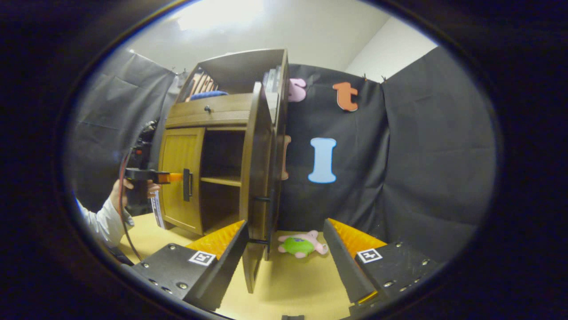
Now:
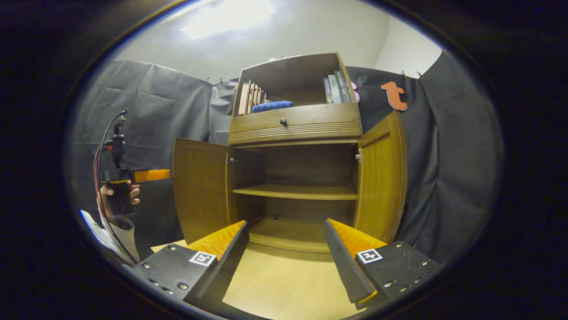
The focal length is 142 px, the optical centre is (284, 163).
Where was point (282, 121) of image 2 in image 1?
[206, 107]
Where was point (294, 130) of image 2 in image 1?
[215, 117]
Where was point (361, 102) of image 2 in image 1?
[306, 99]
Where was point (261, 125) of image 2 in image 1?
[191, 111]
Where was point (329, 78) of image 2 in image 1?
[270, 71]
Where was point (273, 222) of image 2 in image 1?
hidden
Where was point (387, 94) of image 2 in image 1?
[337, 94]
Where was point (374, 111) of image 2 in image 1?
[318, 109]
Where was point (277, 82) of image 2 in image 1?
[226, 75]
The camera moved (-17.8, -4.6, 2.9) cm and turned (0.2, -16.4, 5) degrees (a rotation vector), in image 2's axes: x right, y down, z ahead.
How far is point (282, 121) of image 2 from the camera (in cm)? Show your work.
Same point in image 1: (206, 107)
Lens distortion: too large to triangulate
Depth: about 49.9 cm
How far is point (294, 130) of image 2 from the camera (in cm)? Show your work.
Same point in image 1: (215, 117)
Lens distortion: too large to triangulate
Depth: about 50.2 cm
